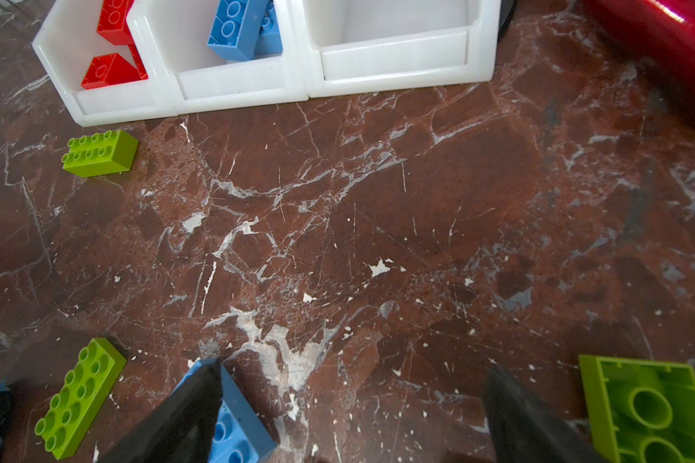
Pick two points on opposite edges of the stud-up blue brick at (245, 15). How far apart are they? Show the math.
True size ≈ 3.9 cm
Endpoints: (217, 8), (262, 20)
Apparent size = sqrt((262 - 217)^2 + (20 - 8)^2) = 47 px
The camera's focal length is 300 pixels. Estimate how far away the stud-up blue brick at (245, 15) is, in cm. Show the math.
Distance = focal length * true size / apparent size = 300 * 3.9 / 47 = 24.9 cm
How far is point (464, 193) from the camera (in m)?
0.186
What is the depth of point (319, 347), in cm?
18.1
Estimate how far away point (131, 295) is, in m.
0.235
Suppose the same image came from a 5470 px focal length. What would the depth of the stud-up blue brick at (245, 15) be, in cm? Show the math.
Distance = focal length * true size / apparent size = 5470 * 3.9 / 47 = 453.9 cm
